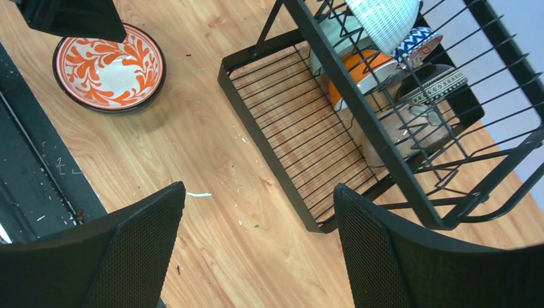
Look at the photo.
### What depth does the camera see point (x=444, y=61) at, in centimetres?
51.7 centimetres

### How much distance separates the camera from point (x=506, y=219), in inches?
22.3 inches

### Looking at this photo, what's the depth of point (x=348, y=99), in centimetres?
22.2 centimetres

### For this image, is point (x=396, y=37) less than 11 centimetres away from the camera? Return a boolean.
False

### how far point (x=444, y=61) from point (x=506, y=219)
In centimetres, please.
35.3 centimetres

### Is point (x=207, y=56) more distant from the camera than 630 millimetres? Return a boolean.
False

